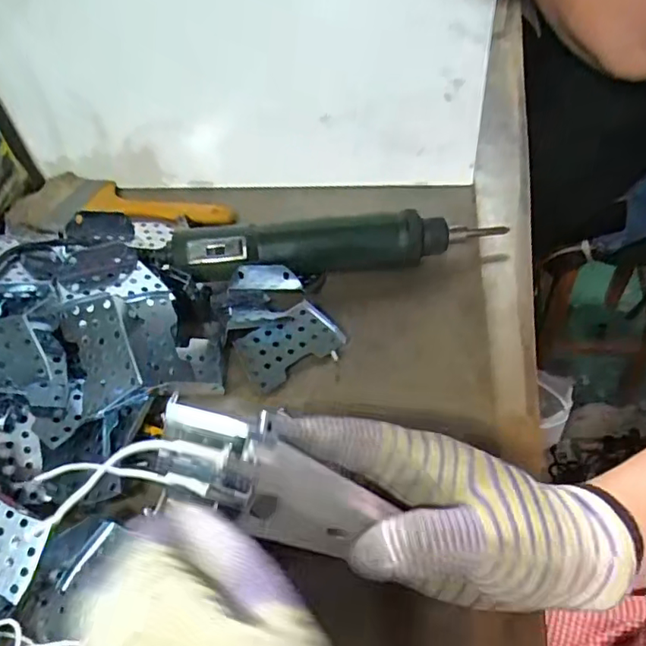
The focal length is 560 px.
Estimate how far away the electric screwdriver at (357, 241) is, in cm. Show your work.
Opposite edges: (164, 259), (509, 230)
Physical size across the view ≈ 26.0 cm
Apparent size = √((509 - 164)² + (259 - 230)²) = 346 px
Depth = focal length · physical size / apparent size = 560 · 26.0 / 346 = 42.1 cm
